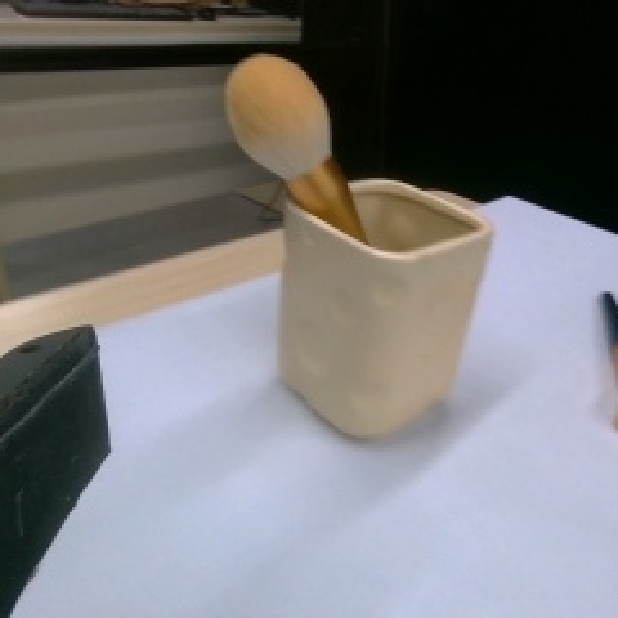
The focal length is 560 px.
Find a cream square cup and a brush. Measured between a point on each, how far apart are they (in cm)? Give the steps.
Cream square cup: at (377, 297), depth ≈ 23.9 cm
Brush: at (276, 106), depth ≈ 23.3 cm
Offset across the image ≈ 9.0 cm
Depth offset = 23.9 − 23.3 = 0.6 cm
Total distance = √(offset across the image² + depth offset²) = √(9.0² + 0.6²) = 9.0 cm
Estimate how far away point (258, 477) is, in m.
0.26
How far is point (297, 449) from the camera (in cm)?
28.0
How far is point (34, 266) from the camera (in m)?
1.70
